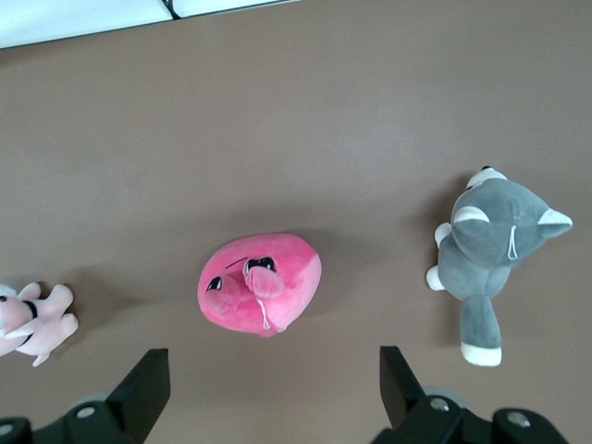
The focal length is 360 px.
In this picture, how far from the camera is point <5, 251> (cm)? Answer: about 64.4 cm
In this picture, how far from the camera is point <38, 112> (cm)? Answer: about 60.9 cm
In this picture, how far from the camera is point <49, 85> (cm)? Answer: about 60.2 cm
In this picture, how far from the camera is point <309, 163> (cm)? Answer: about 58.9 cm
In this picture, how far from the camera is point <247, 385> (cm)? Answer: about 64.6 cm
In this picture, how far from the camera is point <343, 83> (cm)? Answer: about 56.9 cm
